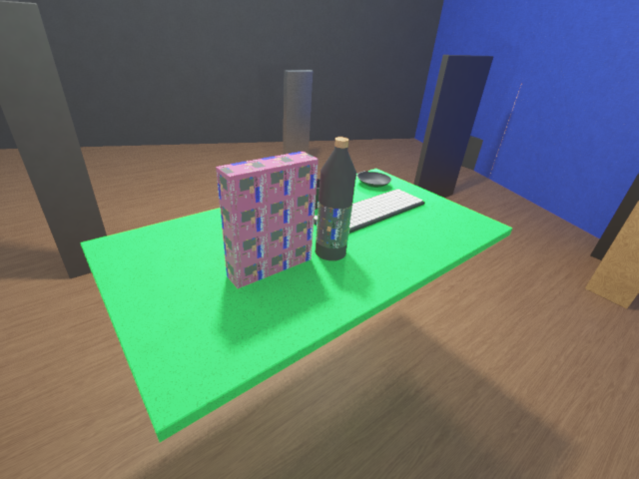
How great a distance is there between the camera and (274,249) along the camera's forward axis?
813 mm

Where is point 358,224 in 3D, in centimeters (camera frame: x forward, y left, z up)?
(106.8, -12.2, 4.8)

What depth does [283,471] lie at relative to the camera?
1.20 metres

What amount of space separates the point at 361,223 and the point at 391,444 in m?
0.87

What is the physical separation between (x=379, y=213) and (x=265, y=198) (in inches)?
20.32

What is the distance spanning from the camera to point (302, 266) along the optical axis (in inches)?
34.87

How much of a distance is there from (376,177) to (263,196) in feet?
2.64

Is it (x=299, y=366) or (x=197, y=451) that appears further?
(x=299, y=366)

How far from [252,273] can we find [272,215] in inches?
5.91

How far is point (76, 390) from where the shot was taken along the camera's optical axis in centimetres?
140.0

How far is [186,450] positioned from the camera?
1237mm

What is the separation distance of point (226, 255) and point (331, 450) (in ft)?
3.01

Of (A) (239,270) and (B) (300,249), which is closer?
(A) (239,270)

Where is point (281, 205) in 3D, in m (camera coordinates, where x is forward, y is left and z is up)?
(0.764, 0.085, 0.076)

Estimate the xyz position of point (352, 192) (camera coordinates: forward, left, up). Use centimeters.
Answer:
(83.4, -8.1, 11.5)

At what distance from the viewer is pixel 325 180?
0.81 meters

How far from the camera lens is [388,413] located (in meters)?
1.41

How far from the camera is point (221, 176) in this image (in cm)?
68.1

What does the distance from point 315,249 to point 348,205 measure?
0.567ft

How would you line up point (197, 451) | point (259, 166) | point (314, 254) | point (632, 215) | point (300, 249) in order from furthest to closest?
point (632, 215) → point (197, 451) → point (314, 254) → point (300, 249) → point (259, 166)

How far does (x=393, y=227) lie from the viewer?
1098mm

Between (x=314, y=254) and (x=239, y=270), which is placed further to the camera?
(x=314, y=254)

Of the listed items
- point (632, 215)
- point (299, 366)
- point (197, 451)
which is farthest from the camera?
point (632, 215)
